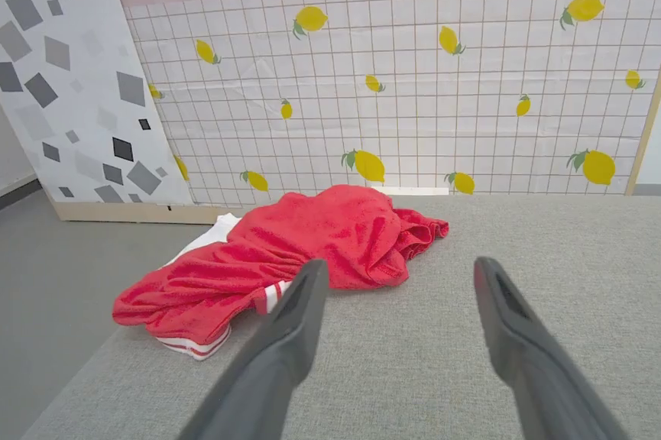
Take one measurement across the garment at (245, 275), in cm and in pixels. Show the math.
Actual size ≈ 28.6 cm
Edges: (120, 323), (415, 211)
Size in the image = √((415 - 120)² + (323 - 211)²) = 316 px
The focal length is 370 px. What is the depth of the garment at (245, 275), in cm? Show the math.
Depth = focal length · actual size / size in the image = 370 · 28.6 / 316 = 33.5 cm
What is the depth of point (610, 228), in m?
0.384
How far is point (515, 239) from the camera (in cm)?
37.5
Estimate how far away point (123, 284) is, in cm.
97.1
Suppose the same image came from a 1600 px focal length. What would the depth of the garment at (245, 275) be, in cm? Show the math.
Depth = focal length · actual size / size in the image = 1600 · 28.6 / 316 = 144.8 cm
